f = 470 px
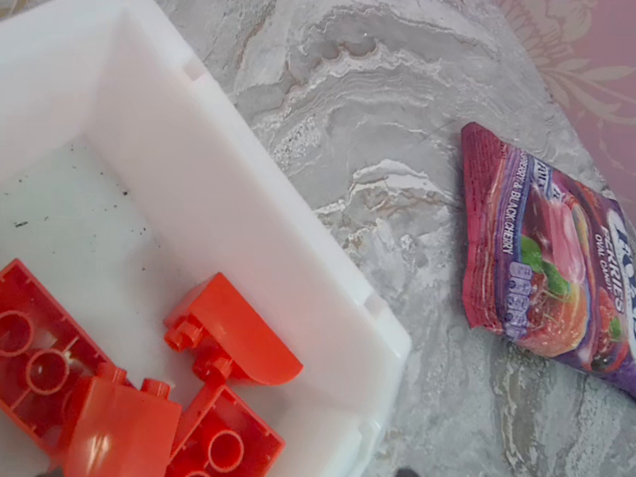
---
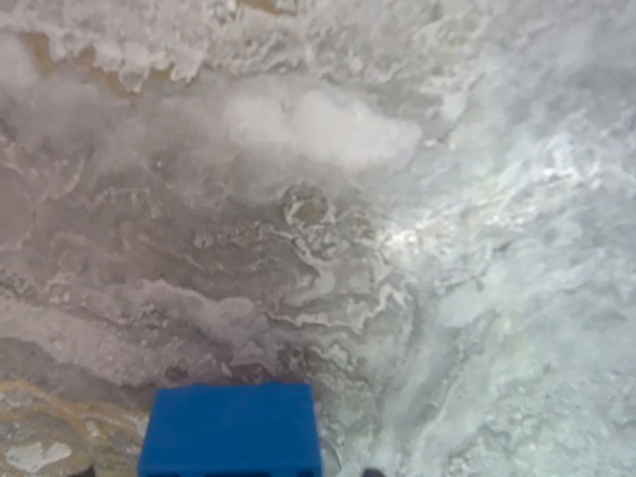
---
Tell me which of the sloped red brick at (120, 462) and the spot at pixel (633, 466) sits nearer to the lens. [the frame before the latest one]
the sloped red brick at (120, 462)
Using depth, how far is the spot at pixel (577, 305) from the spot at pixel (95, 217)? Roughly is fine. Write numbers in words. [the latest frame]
nine centimetres
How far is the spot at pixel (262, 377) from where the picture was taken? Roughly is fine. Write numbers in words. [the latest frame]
ten centimetres
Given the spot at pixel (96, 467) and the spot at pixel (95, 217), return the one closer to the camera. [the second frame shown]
the spot at pixel (95, 217)
